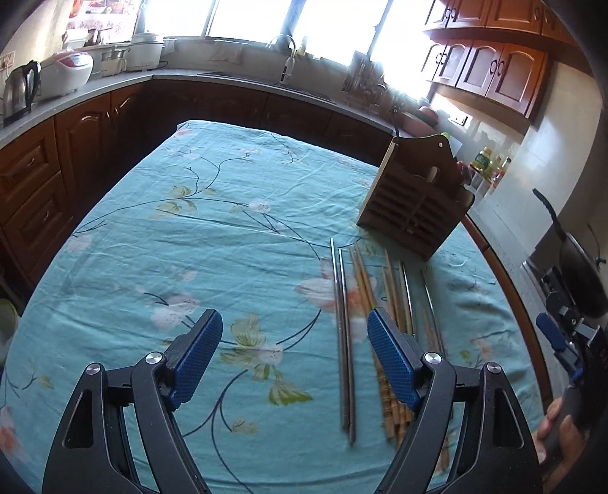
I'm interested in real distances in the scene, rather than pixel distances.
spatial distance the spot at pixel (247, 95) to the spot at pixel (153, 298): 120.1cm.
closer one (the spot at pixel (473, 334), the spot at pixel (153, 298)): The spot at pixel (153, 298).
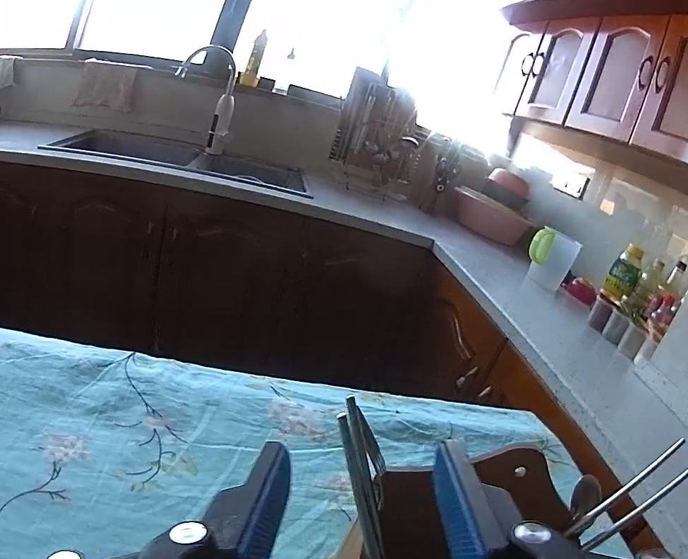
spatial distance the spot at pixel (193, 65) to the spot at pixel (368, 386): 129.0cm.
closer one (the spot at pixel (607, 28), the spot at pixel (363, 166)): The spot at pixel (607, 28).
